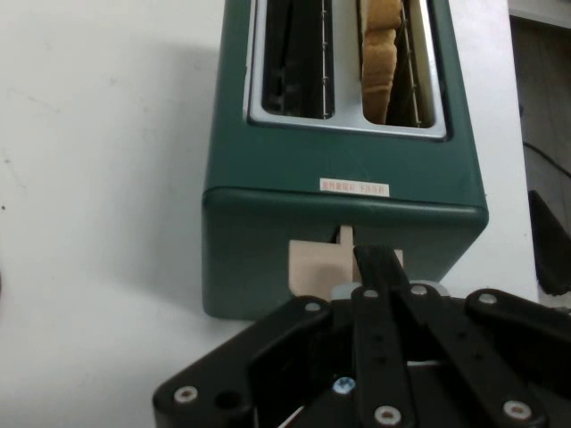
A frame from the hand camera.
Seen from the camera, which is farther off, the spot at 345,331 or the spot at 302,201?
spot at 302,201
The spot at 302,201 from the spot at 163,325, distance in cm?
17.6
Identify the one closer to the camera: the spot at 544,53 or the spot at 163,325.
spot at 163,325
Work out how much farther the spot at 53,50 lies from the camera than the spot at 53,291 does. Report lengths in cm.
10.1
